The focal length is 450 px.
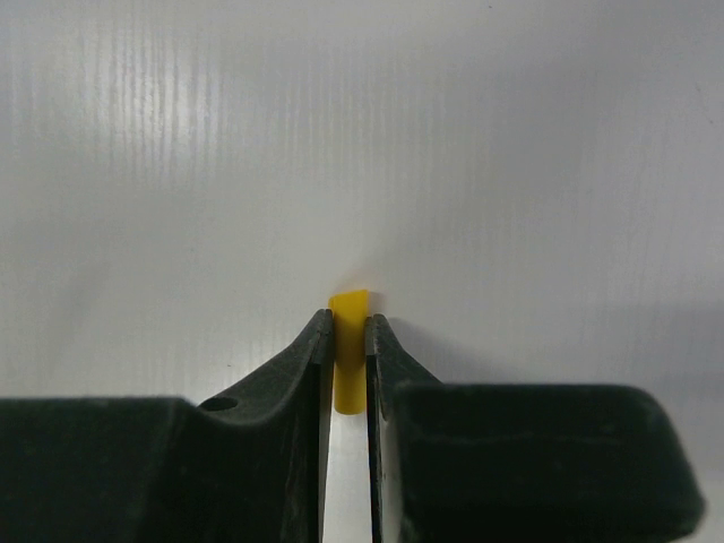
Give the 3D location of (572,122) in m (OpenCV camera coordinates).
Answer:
(0.065, -0.046, 0.141)

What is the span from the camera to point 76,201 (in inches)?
6.15

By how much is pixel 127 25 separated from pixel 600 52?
0.509ft

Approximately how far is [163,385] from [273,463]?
12.4cm

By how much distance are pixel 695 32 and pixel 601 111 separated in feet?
0.116

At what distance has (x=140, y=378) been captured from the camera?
6.35 inches

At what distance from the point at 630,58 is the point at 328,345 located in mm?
128

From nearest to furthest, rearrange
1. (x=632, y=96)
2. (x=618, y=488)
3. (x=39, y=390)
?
1. (x=618, y=488)
2. (x=632, y=96)
3. (x=39, y=390)

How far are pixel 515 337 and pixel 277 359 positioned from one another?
0.085 m

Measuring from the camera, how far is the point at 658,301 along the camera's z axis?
145 millimetres

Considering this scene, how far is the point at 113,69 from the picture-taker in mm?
150

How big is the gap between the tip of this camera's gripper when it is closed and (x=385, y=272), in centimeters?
1.8

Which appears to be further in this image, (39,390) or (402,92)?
(39,390)

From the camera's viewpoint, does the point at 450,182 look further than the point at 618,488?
Yes

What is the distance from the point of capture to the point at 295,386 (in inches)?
3.29

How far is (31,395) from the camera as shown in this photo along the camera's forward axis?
0.165m

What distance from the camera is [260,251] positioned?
0.153m

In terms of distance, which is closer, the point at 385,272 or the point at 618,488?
the point at 618,488

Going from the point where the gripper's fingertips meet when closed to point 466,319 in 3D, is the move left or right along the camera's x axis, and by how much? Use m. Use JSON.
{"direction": "right", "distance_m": 0.035}

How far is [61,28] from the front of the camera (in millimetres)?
150

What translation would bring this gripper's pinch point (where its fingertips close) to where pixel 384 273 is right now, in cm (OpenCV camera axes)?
(0.8, -1.5, 0.1)

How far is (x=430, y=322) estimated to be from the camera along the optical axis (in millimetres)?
151

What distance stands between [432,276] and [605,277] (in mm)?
57

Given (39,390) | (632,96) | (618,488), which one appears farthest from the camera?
(39,390)

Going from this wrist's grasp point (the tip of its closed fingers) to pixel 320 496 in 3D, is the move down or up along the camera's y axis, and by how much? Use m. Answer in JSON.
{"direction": "down", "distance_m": 0.037}

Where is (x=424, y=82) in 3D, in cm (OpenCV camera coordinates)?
(1.7, -6.0, 14.3)

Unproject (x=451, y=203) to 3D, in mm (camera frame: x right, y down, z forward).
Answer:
(27, -21, 147)
